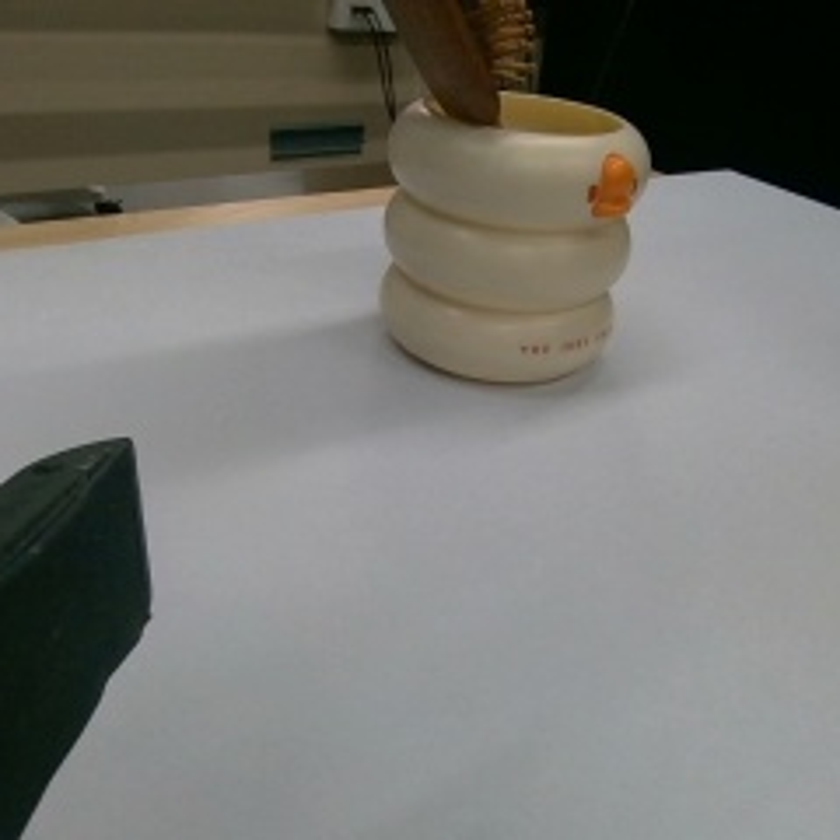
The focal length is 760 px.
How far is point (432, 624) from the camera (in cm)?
20.4
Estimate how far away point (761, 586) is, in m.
0.229
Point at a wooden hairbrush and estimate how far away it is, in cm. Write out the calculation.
Pixel: (467, 36)
Endpoints: (418, 63), (530, 63)
Size in pixels = 530 − 418 = 112 px
Physical size ≈ 3.9 cm
Distance from the camera = focal length × physical size / size in pixels = 760 × 3.9 / 112 = 26.5 cm
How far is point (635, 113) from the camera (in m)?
1.471
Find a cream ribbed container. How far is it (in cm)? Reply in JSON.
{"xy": [516, 197], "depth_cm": 26.7}
